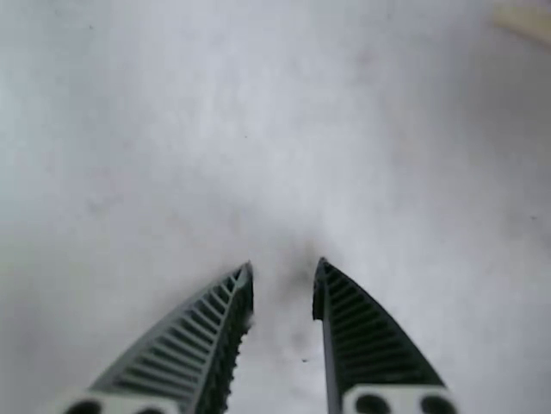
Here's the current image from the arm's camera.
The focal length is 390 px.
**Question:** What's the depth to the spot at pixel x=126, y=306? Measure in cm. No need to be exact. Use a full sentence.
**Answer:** The spot at pixel x=126, y=306 is at a depth of 15 cm.

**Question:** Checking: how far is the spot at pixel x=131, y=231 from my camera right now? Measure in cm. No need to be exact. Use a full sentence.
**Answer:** The spot at pixel x=131, y=231 lies at roughly 14 cm from the camera.

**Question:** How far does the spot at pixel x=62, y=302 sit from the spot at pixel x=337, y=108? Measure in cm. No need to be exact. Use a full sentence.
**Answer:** The straight-line distance between the spot at pixel x=337, y=108 and the spot at pixel x=62, y=302 is 13 cm.

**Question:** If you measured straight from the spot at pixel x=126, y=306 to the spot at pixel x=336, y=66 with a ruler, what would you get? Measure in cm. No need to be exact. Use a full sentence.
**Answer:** The spot at pixel x=126, y=306 and the spot at pixel x=336, y=66 are 11 cm apart.

